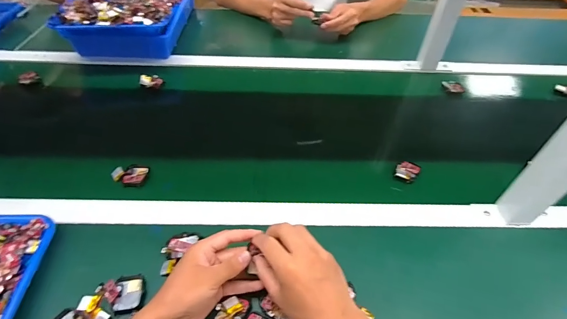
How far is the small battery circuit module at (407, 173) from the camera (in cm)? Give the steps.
Endpoints: (396, 166), (417, 176)
True span ≈ 4.2 cm
Span in the image = √((417 - 396)² + (176 - 166)²) = 23 px
Focal length ≈ 330 px
Distance from the camera = focal length · true span / span in the image = 330 · 4.2 / 23 = 60.3 cm
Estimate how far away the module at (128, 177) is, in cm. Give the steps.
Endpoints: (110, 174), (148, 174)
True span ≈ 6.3 cm
Span in the image = 148 - 110 = 38 px
Distance from the camera = focal length · true span / span in the image = 330 · 6.3 / 38 = 54.7 cm
